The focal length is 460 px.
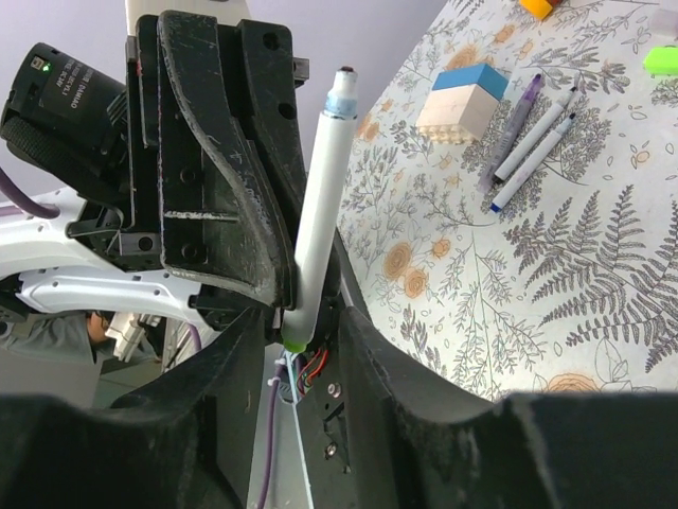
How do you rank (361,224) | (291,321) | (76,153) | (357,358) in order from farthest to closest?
(361,224) → (76,153) → (291,321) → (357,358)

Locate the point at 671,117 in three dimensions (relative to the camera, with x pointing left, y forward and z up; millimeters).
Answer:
(-200, 291, 83)

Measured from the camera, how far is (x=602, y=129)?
32.6 cm

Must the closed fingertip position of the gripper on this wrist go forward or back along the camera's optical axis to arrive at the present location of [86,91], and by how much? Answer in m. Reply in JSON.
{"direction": "forward", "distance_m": 0.079}

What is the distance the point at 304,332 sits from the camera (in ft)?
0.438

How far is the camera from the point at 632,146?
30.3cm

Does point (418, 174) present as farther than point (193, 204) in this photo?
Yes

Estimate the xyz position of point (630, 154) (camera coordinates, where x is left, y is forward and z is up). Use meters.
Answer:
(-0.183, 0.303, 0.063)

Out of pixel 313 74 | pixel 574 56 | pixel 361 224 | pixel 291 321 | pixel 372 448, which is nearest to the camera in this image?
pixel 372 448

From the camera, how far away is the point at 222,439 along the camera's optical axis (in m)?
0.071

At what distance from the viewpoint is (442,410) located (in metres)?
0.067

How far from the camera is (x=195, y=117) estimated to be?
15.6cm

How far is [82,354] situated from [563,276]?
1.913m

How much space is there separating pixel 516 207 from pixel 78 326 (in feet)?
5.692

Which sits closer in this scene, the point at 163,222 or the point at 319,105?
the point at 163,222

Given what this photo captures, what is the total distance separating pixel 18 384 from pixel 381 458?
98.92 inches

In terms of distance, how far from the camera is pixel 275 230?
132mm

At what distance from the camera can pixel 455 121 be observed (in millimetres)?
409

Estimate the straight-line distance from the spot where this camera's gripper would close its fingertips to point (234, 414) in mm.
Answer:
67

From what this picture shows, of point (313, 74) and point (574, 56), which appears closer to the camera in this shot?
point (574, 56)

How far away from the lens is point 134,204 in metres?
0.185

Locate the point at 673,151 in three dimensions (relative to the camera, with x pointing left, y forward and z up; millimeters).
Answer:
(-194, 282, 60)

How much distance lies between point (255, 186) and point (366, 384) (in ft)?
0.260

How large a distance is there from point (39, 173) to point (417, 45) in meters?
0.557

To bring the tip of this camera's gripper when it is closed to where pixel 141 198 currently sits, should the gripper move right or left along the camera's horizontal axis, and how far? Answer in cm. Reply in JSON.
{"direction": "left", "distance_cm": 7.0}

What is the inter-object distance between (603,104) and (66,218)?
390 mm

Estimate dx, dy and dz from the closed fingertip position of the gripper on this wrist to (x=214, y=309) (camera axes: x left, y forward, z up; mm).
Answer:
(99, 253, -29)
